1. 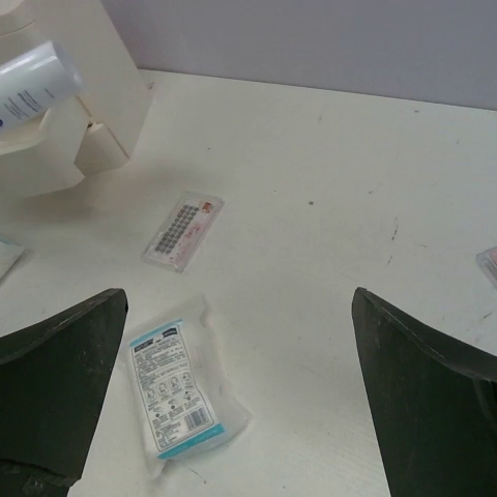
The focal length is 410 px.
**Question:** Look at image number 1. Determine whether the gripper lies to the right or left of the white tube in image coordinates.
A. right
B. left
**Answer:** A. right

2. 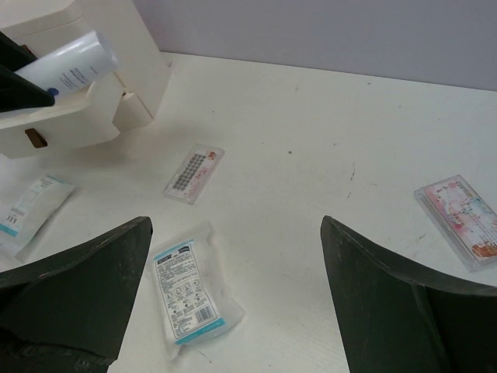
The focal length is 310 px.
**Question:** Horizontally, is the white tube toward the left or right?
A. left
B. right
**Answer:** A. left

